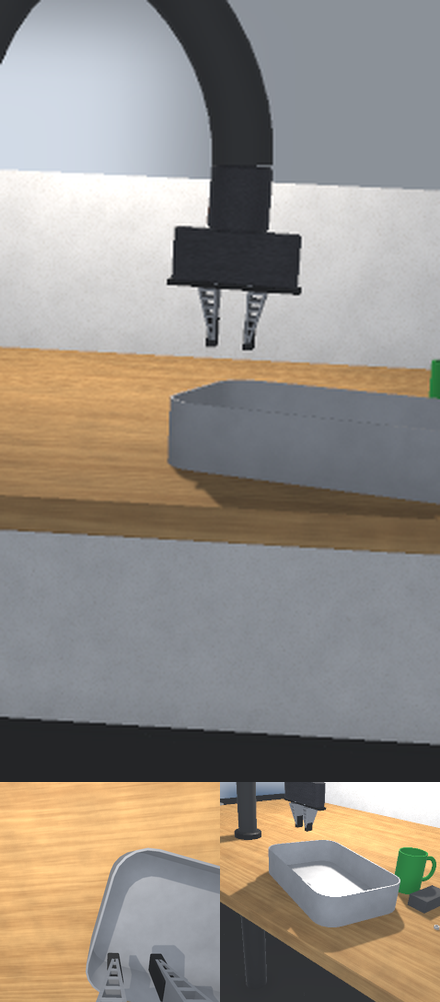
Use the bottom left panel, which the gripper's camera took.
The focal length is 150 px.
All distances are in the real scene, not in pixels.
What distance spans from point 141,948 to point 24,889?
0.702 feet

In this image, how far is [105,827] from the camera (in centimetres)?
20.8

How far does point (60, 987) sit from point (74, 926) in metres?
0.128

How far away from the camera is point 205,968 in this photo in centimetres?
26.1

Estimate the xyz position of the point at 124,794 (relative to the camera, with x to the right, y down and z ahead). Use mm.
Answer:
(19, -131, 200)

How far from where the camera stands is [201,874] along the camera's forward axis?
0.736 ft

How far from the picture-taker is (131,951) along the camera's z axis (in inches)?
9.86

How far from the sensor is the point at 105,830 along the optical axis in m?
0.209

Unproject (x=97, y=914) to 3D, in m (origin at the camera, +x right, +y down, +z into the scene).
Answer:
(-0.021, 0.036, 0.237)

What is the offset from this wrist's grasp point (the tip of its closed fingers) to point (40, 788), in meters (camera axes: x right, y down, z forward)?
(-0.116, -0.203, 0.062)

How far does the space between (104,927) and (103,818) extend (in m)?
0.164

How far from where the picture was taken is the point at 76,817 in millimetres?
204

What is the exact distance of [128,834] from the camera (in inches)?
8.33

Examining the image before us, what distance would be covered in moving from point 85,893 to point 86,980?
0.537 ft

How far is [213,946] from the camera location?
25.2cm

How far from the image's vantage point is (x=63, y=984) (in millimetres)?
266

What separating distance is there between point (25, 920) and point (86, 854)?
0.489 ft

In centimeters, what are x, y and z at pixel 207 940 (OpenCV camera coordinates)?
(15.6, 7.8, 24.9)

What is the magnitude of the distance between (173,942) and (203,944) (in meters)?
0.049
